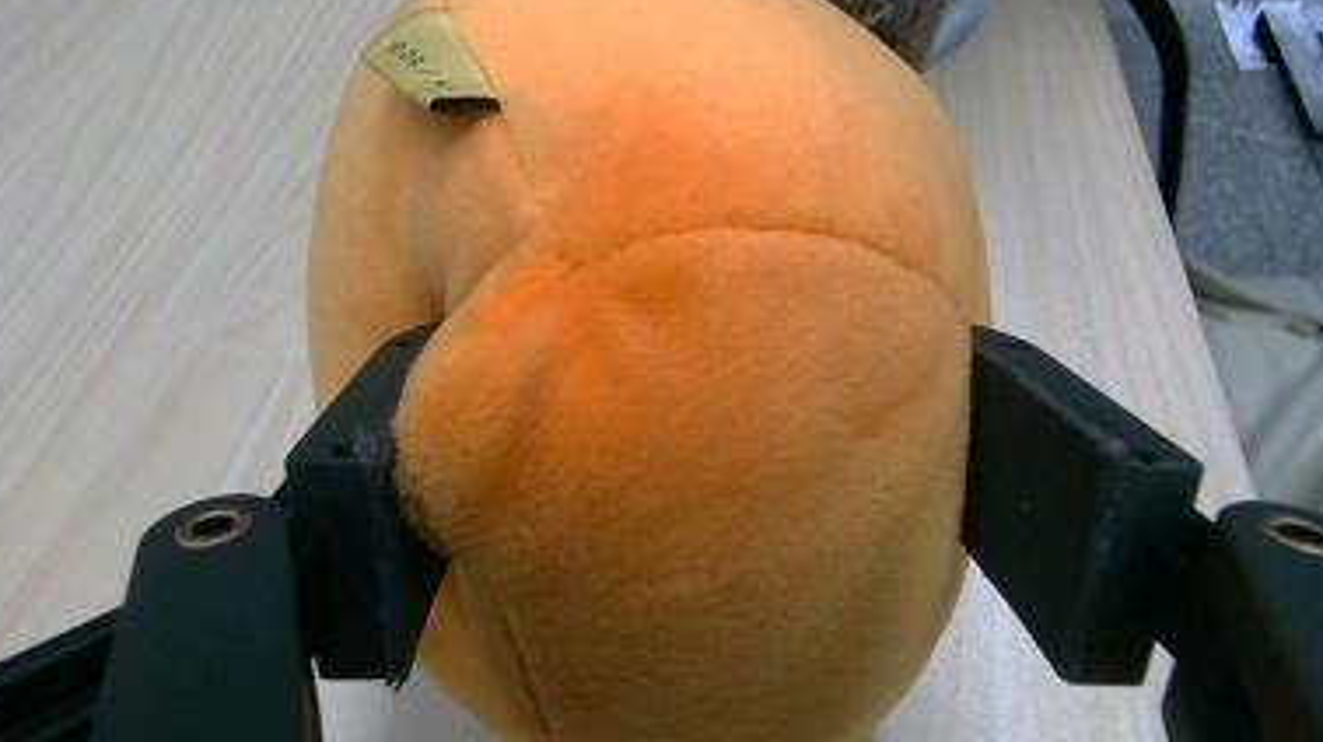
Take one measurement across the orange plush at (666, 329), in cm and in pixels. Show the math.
Actual span: about 8.3 cm
Opposite edges: (313, 329), (967, 329)
Span in the image = 967 - 313 = 654 px
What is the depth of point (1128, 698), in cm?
12.1
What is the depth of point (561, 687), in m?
0.075
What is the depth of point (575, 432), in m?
0.070
